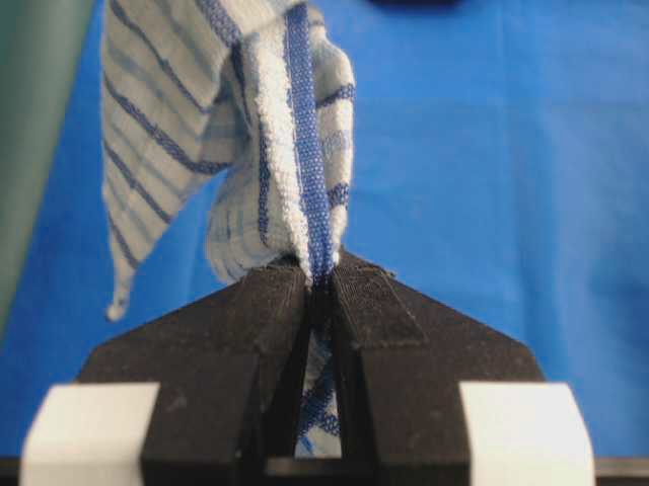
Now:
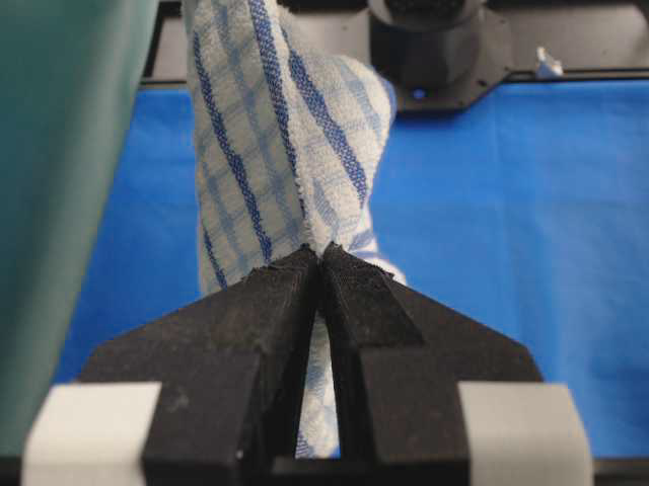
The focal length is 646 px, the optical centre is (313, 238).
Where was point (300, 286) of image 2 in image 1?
on the gripper
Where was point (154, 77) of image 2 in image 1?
out of view
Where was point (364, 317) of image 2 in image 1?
on the gripper
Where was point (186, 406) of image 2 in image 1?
on the gripper
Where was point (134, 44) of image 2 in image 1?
out of view
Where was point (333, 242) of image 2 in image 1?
moved
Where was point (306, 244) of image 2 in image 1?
moved
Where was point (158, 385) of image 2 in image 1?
on the gripper
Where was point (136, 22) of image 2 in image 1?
out of view
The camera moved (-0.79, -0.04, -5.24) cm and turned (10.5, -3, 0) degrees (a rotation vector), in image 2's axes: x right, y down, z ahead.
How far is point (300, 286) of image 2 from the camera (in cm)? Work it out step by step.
Match in image 1: it moves with the camera, so can't triangulate
Estimated depth ≈ 12.7 cm
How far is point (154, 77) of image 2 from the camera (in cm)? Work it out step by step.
Match in image 1: out of view, so can't triangulate
Estimated depth ≈ 80.3 cm
